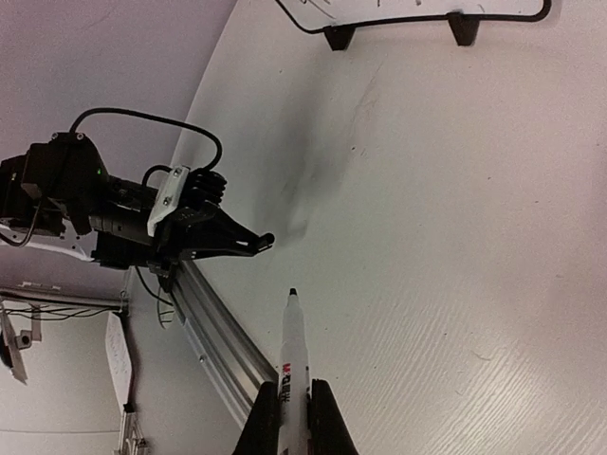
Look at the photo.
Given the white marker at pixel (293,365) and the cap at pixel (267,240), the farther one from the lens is the cap.
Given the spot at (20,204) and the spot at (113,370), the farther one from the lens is the spot at (113,370).
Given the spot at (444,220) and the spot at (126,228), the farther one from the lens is the spot at (126,228).
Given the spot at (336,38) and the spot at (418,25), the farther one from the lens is the spot at (336,38).
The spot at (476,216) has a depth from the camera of 20.9 cm.
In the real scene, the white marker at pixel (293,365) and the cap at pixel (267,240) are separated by 22.6 cm, point to point.
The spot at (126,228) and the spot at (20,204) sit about 11.6 cm from each other.
